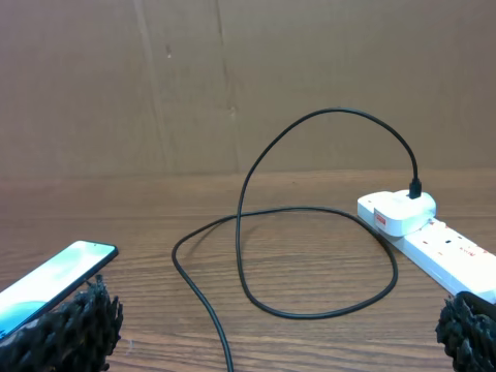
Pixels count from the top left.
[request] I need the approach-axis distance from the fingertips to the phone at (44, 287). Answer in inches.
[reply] 8.7in ahead.
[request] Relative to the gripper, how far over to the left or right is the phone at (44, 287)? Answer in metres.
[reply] 0.278m left.
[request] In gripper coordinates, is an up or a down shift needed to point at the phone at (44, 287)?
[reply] The gripper should go down.
